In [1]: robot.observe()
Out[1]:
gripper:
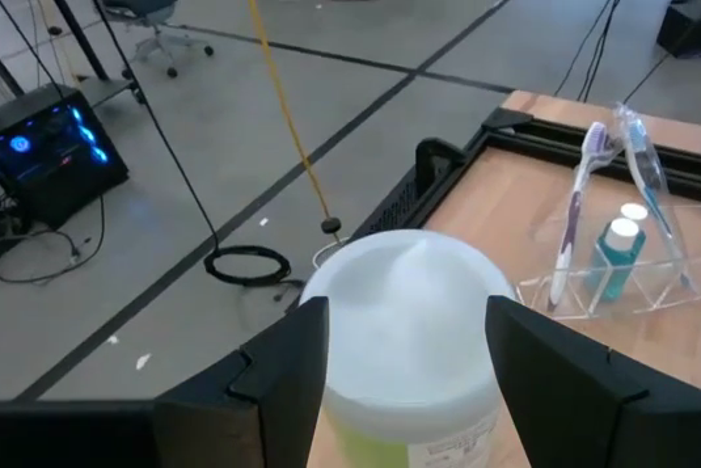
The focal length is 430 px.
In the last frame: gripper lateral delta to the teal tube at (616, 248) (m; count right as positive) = 0.21
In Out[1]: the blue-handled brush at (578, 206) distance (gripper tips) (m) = 0.35
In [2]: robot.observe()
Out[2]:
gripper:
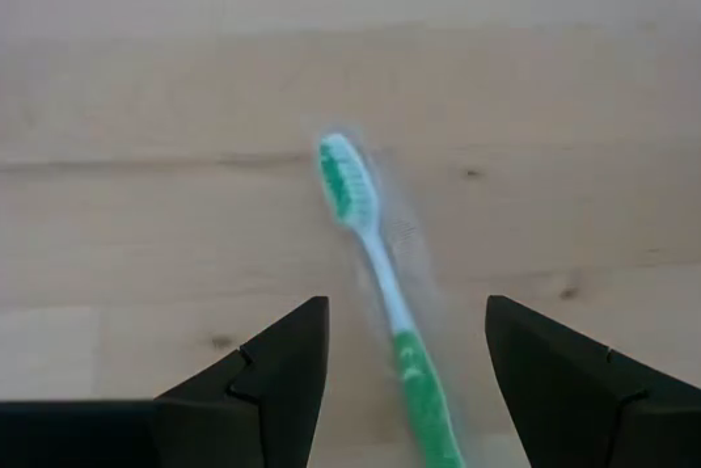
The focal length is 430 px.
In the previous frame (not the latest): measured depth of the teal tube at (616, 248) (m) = 0.38
